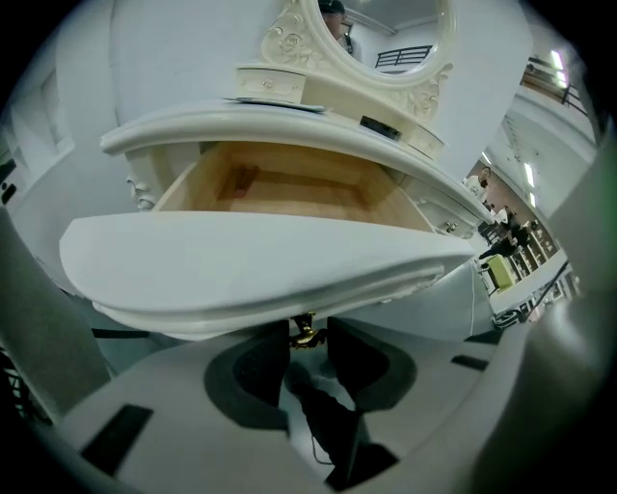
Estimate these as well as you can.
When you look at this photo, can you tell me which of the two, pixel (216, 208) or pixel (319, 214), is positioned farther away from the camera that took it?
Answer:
Pixel (319, 214)
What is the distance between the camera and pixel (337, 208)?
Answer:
250 millimetres
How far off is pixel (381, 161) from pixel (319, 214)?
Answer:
120 millimetres
